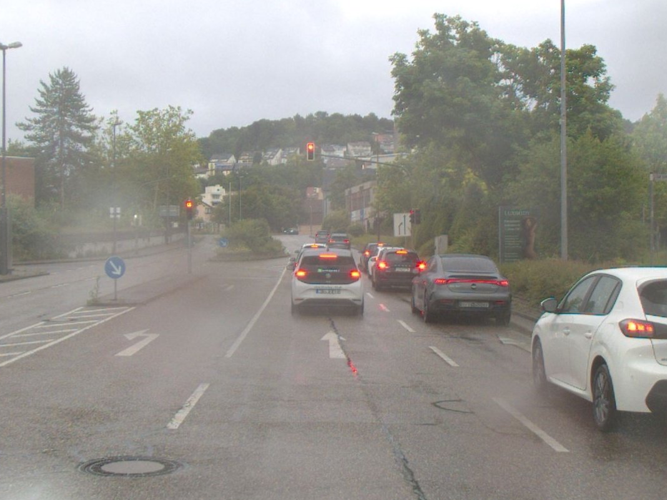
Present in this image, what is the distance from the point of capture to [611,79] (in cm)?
3781

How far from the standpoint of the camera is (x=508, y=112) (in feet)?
123

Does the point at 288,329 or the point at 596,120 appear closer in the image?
the point at 288,329

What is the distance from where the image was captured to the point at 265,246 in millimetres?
72276

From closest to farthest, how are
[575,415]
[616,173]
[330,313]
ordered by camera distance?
[575,415] < [330,313] < [616,173]

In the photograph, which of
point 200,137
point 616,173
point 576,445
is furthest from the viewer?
point 616,173

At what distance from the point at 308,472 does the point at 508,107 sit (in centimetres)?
3666

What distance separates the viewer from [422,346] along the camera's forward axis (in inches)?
674

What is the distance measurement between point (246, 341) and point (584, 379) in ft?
28.8

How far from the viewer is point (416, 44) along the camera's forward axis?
40567 millimetres

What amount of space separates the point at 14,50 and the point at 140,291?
19625 mm

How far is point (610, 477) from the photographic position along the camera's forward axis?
7.22 metres

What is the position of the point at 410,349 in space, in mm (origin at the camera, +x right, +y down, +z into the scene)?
(1242, 1545, 16371)

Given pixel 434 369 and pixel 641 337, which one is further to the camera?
pixel 434 369

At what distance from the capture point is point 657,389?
8.45 meters

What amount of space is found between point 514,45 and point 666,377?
34.3 m

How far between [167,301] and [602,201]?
13204 mm

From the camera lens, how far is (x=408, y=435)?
8960 mm

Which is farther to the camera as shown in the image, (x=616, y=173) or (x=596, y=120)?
(x=596, y=120)

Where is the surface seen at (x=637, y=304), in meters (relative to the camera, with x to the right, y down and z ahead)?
(2.69, 0.46, 8.94)

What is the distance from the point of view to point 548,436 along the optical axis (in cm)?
877

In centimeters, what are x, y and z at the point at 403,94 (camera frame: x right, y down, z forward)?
(276, -589, 4010)

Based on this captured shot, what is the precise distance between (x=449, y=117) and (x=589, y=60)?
5.92 m
